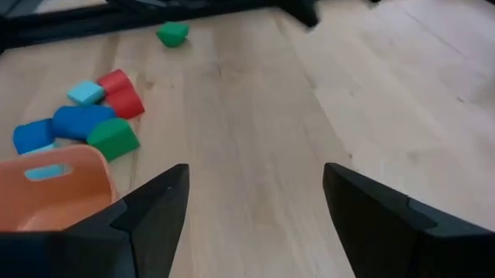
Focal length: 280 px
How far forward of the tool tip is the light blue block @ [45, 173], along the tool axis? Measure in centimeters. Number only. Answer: 8.0
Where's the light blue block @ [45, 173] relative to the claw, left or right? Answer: left
